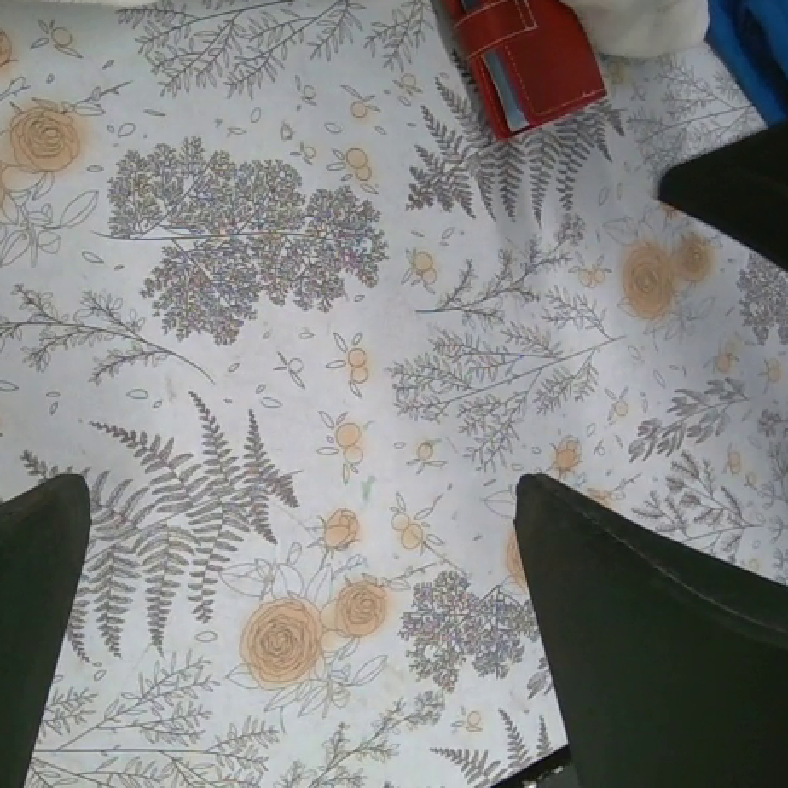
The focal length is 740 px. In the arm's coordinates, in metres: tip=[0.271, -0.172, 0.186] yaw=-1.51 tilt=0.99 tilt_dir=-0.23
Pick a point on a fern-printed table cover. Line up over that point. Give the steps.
Fern-printed table cover: pixel (149, 248)
Spot straight below the gripper: (141, 452)
Offset right in the picture: about 0.001 m
Offset up in the picture: about 0.087 m
Picture right, in the arm's axes = (cos(yaw), sin(yaw)) = (cos(-1.51), sin(-1.51)) = (0.061, -0.998)
Picture up, in the arm's axes = (-sin(yaw), cos(yaw)) = (0.998, 0.061)
Move = offset right * picture right + offset up * picture up = 0.001 * (0.061, -0.998) + 0.087 * (0.998, 0.061) = (0.087, 0.004) m
New position = tip + move = (0.271, -0.172) + (0.087, 0.004) = (0.358, -0.168) m
Length of the move = sqrt(0.087^2 + 0.004^2) = 0.087 m
Already lined up (within 0.02 m)? 0.087 >= 0.02, so no
